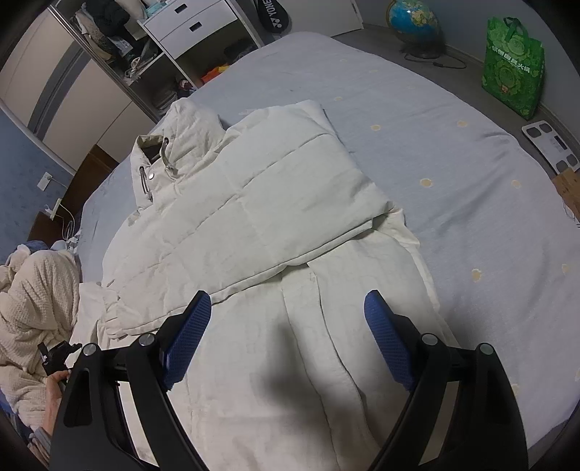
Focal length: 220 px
The blue bedsheet at (453, 145) is less than 40 cm from camera, true?
A) No B) Yes
Answer:
B
Length of the straight line joining the white padded coat at (253, 217) and the blue bedsheet at (453, 145)?
A) 24.6 cm B) 34.9 cm
Answer:
A
how about the spot at (300, 383), is it farther than 6 cm from the camera
A) Yes B) No
Answer:
A
Checking: how far is the white padded coat at (253, 217) from my camera right now?
A) 20.4 cm B) 83.6 cm C) 52.2 cm D) 32.6 cm
Answer:
A
